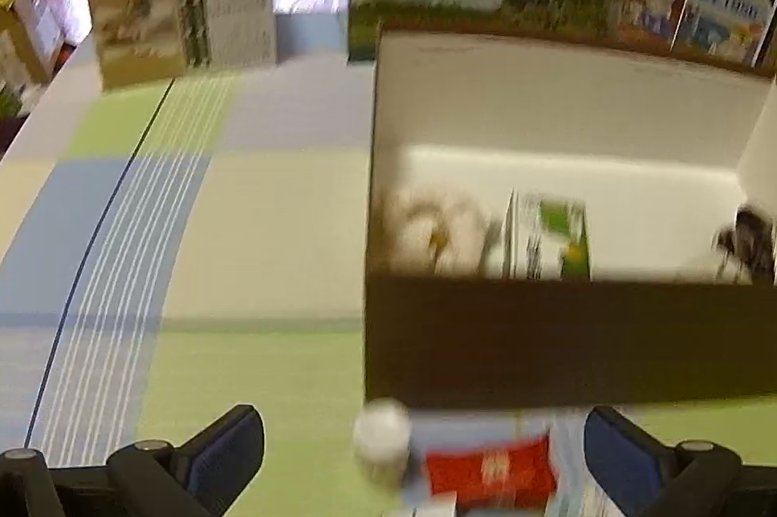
- deeper object, the beige box at <662, 144> vs the red packet: The beige box.
- est. length of the red packet: 62 mm.
